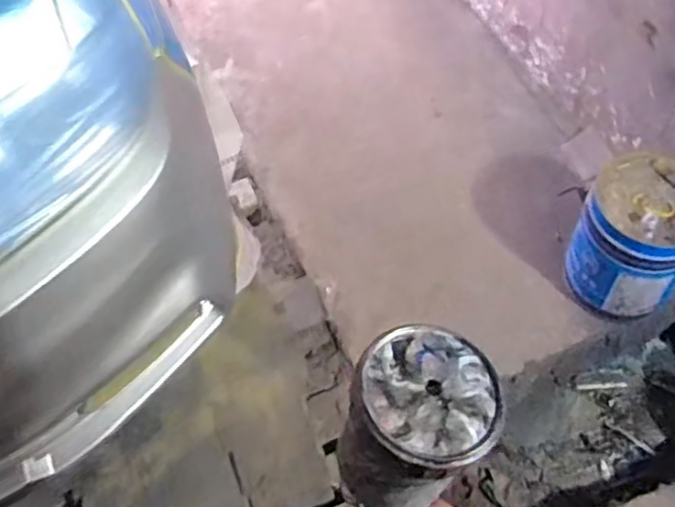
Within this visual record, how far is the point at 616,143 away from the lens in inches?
75.68

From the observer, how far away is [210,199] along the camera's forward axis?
1156mm

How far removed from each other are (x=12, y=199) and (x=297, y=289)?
1033 millimetres

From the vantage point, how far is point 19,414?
1013 millimetres

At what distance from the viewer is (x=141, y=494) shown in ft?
4.941

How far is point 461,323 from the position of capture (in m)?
1.775

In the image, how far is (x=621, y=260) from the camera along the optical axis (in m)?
1.486

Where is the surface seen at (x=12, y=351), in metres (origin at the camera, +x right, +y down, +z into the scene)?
(-0.459, 0.139, 0.981)

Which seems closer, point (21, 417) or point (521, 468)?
point (21, 417)

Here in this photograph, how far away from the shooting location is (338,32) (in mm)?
2425

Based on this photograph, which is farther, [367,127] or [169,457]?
[367,127]

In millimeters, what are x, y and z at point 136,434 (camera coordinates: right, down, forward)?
(-456, 413, 1568)

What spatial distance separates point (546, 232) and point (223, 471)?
1.090 metres

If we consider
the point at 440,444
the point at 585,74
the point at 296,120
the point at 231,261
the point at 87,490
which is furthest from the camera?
the point at 296,120

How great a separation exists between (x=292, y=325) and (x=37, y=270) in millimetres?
894

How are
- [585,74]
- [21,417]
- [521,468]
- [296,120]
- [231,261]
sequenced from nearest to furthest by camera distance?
[21,417]
[231,261]
[521,468]
[585,74]
[296,120]

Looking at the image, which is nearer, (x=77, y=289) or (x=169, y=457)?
(x=77, y=289)

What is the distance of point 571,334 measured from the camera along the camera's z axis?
174.1 cm

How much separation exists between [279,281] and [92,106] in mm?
996

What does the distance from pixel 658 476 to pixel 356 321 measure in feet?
2.972

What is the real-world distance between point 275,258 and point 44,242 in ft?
3.276

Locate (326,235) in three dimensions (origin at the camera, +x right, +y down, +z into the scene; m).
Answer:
(-0.029, -0.053, 1.903)

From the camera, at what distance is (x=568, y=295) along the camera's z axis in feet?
5.803
